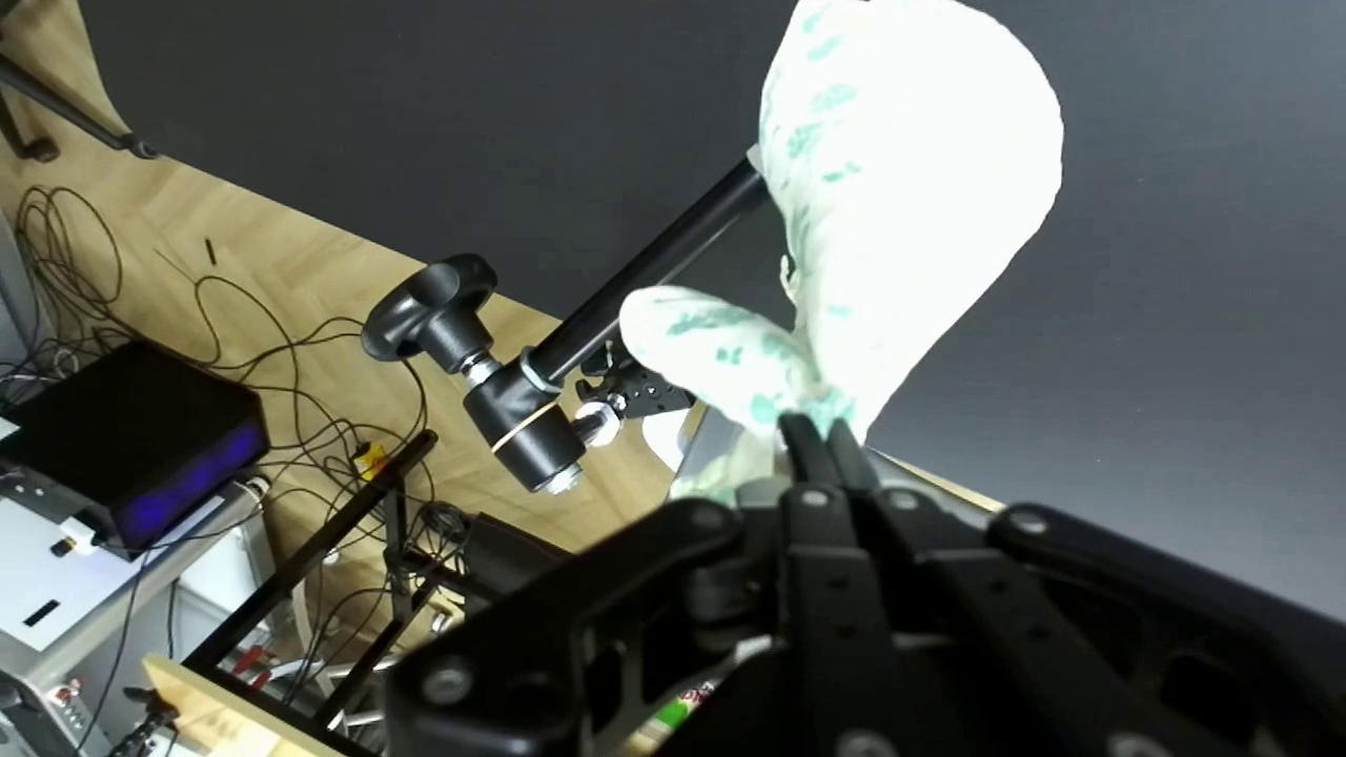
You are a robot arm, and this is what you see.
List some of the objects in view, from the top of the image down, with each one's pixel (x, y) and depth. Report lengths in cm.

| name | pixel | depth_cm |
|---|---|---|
| black metal stand | [40, 149] | 205.5 |
| black metal clamp arm | [634, 390] | 60.7 |
| black metal stand | [513, 406] | 36.9 |
| black cable | [447, 519] | 220.5 |
| black metal stand | [415, 576] | 229.4 |

